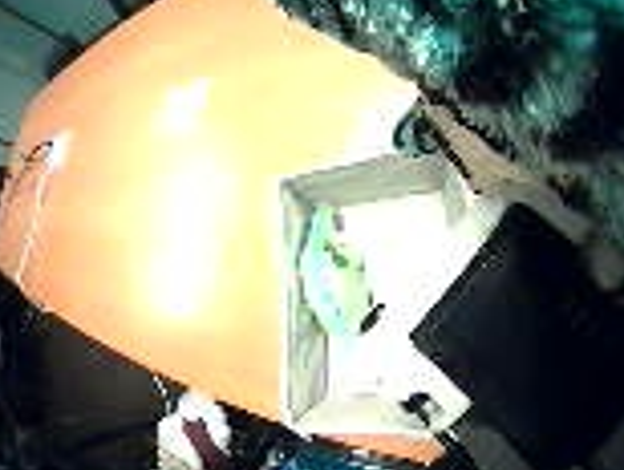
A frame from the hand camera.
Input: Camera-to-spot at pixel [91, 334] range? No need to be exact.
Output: 74 centimeters
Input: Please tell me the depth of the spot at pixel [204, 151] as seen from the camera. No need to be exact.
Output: 72 centimeters
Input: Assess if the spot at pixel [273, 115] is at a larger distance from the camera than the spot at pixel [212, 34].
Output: No
